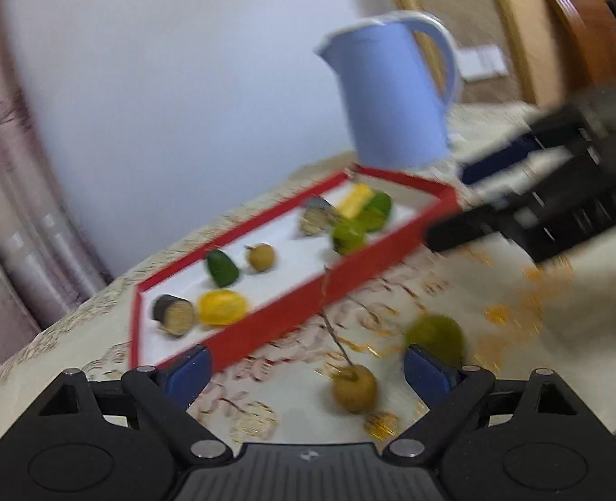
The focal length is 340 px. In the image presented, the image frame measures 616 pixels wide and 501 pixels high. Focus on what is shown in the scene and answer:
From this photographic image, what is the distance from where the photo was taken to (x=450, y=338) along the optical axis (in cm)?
16.4

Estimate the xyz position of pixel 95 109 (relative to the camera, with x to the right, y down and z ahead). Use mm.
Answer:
(-731, -496, 931)

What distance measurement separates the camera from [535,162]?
35.0cm

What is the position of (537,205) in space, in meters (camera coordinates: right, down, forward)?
(0.084, -0.017, 0.103)

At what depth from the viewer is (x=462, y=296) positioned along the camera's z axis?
0.220m

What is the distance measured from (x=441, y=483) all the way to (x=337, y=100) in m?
1.135

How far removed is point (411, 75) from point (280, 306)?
15.21 inches

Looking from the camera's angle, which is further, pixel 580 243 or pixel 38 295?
pixel 38 295

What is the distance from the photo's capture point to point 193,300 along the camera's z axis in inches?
13.55

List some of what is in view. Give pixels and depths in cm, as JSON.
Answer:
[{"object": "green fruit", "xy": [436, 337], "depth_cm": 16.4}, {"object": "brown longan", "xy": [354, 389], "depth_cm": 16.8}, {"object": "tray", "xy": [293, 304], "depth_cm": 24.1}]

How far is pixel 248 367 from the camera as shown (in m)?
0.234

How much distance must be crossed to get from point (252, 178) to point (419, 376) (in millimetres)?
1082

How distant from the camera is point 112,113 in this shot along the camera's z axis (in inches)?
37.39

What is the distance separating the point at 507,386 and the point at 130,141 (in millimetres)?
1210

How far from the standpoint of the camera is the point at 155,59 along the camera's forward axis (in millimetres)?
899

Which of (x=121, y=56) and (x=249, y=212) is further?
(x=121, y=56)

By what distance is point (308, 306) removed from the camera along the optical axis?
24.9 cm

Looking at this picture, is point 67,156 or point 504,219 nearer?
point 504,219
